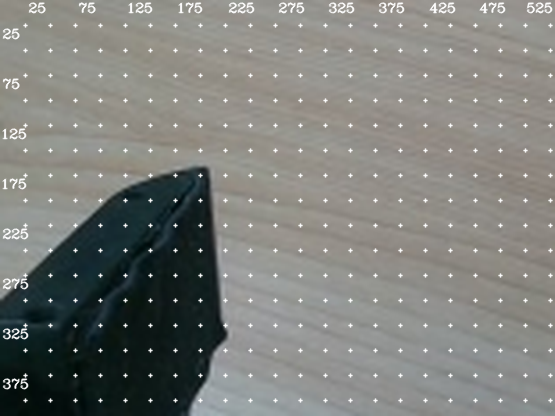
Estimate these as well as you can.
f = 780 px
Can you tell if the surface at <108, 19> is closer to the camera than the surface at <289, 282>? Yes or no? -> No
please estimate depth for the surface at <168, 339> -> 8.4 centimeters
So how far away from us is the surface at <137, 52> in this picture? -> 28.7 centimeters
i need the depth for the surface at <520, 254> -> 19.5 centimeters
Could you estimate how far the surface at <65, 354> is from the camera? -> 6.7 centimeters
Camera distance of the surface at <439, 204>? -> 21.2 centimeters
